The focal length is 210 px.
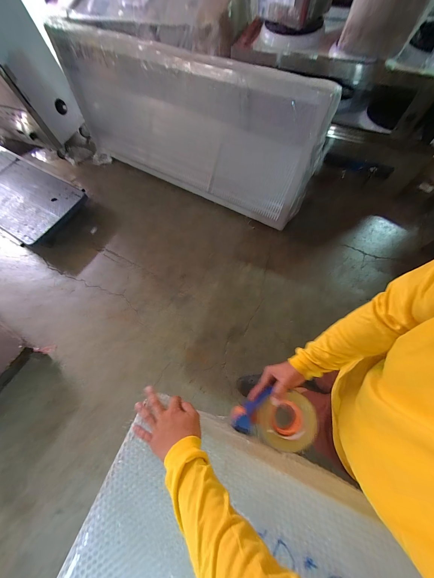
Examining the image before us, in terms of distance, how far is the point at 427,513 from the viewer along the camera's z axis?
204 mm

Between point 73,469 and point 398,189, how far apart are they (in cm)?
282.8

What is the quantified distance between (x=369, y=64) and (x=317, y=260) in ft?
4.28

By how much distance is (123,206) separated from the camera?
5.846 feet

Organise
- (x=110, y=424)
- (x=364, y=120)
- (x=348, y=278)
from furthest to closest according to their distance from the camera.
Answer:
(x=364, y=120)
(x=348, y=278)
(x=110, y=424)

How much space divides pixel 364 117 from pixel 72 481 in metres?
3.05

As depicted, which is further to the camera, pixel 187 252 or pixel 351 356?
pixel 187 252

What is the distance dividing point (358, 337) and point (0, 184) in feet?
8.78

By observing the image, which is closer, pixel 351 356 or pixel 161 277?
pixel 351 356

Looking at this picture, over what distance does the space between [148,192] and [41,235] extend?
0.87 m

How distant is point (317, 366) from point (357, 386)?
99 millimetres

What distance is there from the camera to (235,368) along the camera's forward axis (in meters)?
1.23

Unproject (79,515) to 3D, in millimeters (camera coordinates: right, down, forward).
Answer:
(-674, 1114, 1027)

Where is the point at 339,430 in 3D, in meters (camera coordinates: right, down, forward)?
(0.271, 0.314, 0.464)

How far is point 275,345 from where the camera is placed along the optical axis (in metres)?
1.21

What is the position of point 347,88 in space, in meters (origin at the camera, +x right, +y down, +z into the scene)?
(0.963, -1.478, 1.539)

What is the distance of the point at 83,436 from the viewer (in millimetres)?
1190

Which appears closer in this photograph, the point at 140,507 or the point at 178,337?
the point at 140,507

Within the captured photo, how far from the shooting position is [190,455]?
34.2cm

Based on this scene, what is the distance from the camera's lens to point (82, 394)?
126.9 centimetres

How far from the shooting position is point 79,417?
1230 mm

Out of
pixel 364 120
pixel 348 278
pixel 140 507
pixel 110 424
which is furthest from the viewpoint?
pixel 364 120

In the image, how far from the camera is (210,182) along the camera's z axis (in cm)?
160.4
